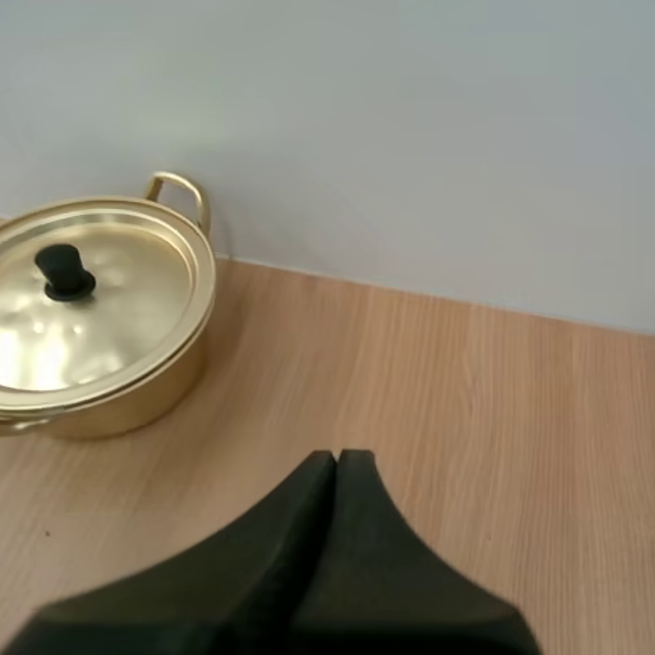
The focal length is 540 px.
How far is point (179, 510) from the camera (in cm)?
32.3
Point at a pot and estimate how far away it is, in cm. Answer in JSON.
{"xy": [75, 314], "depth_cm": 31.5}
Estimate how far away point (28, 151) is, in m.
0.402
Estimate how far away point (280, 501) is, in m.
0.089
